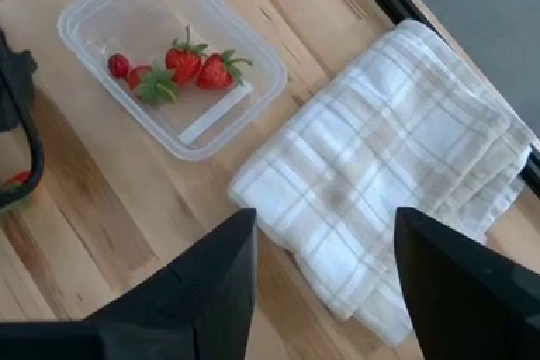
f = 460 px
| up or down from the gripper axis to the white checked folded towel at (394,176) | down |
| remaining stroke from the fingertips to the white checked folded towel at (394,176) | 274 mm |
